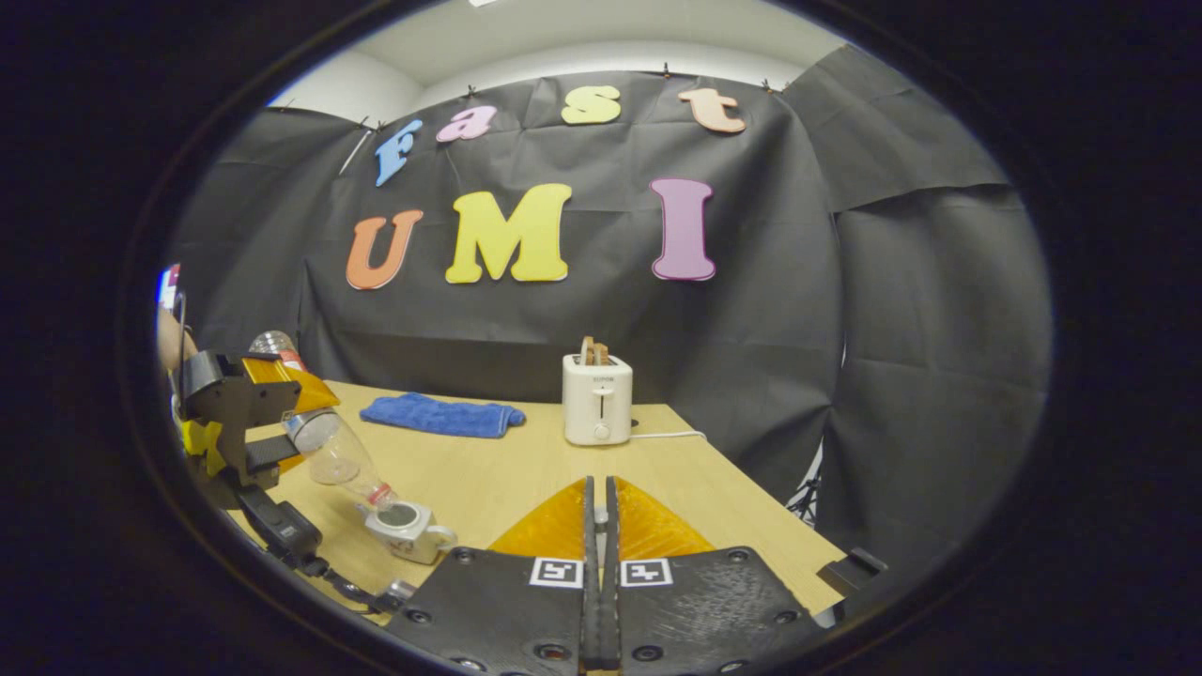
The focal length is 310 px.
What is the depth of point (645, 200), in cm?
64.5
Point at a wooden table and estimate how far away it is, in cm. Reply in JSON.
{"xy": [508, 468], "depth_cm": 44.4}
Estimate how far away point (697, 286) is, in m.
0.68
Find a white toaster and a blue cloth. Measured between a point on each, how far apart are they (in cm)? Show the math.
White toaster: at (596, 399), depth ≈ 53.5 cm
Blue cloth: at (442, 414), depth ≈ 60.3 cm
Gap in the image plane ≈ 33.4 cm
Depth gap = 60.3 - 53.5 = 6.8 cm
Total distance = √(gap in the image plane² + depth gap²) = √(33.4² + 6.8²) = 34.1 cm
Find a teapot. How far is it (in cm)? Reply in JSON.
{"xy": [406, 530], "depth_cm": 18.5}
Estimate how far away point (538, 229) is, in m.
0.69
